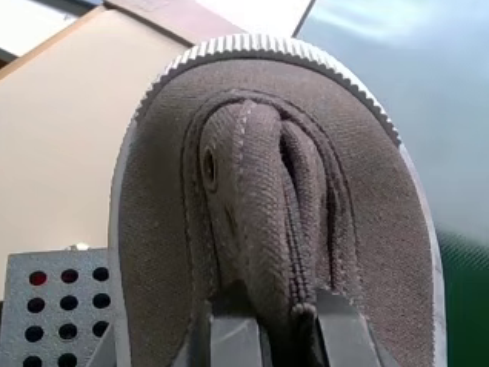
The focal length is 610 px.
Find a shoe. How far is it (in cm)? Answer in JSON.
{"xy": [266, 177], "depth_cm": 9.7}
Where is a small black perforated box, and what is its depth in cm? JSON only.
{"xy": [57, 292], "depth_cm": 17.0}
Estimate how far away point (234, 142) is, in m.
0.103
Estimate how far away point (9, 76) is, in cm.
25.8
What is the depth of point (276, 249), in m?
0.091
